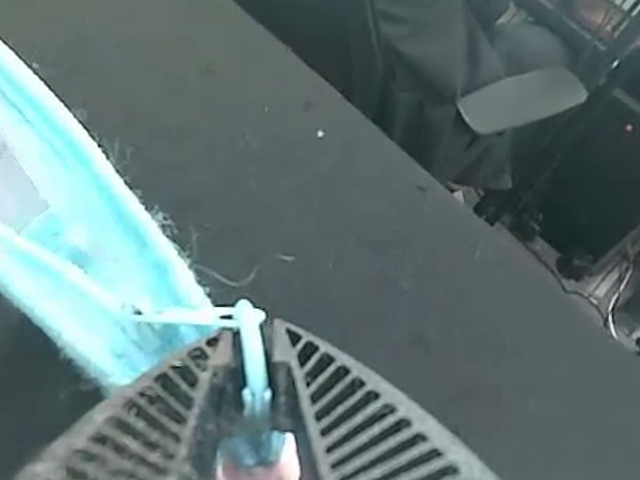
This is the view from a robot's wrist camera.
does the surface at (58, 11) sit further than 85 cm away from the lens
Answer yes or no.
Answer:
no
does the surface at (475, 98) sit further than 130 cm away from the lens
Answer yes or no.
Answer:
no
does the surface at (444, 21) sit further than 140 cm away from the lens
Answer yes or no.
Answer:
no
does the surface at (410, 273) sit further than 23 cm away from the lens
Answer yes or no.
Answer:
yes
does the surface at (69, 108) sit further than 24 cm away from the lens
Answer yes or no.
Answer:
yes
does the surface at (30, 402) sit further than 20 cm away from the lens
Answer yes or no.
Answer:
yes
